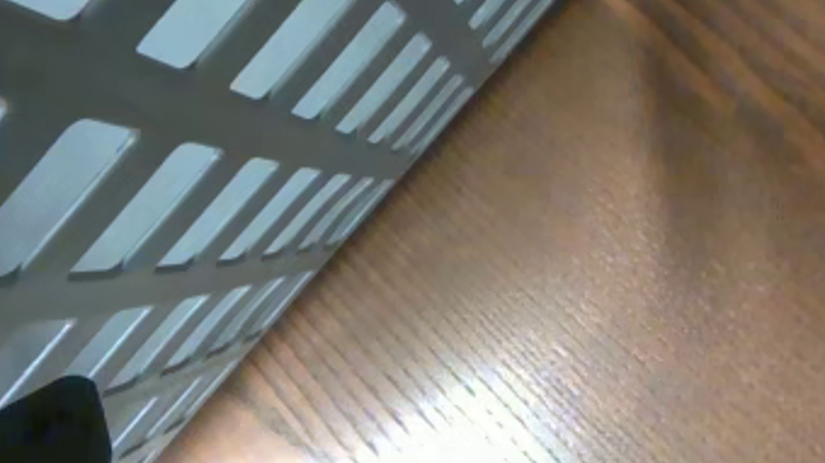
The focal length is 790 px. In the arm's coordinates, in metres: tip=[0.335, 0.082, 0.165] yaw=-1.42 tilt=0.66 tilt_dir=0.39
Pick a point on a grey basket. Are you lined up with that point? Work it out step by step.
Grey basket: at (115, 25)
Spot straight below the gripper: (568, 343)
Error right in the picture ≈ -0.034 m
Error up in the picture ≈ 0.044 m
Picture right, in the arm's axes = (cos(yaw), sin(yaw)) = (cos(-1.42), sin(-1.42)) = (0.150, -0.989)
Picture up, in the arm's axes = (-sin(yaw), cos(yaw)) = (0.989, 0.150)
Move = error right × picture right + error up × picture up = -0.034 × (0.150, -0.989) + 0.044 × (0.989, 0.150) = (0.038, 0.040) m
Target = tip + move = (0.335, 0.082) + (0.038, 0.040) = (0.373, 0.122) m
Distance to move = √(0.038² + 0.040²) = 0.055 m
Lined up (within 0.02 m)? 0.055 ≥ 0.02, so no
